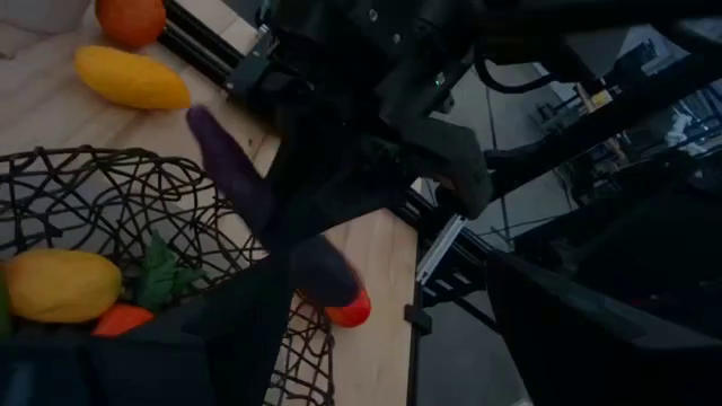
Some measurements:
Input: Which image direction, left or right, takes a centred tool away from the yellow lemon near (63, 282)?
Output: Right.
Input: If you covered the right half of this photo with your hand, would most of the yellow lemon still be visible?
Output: Yes.
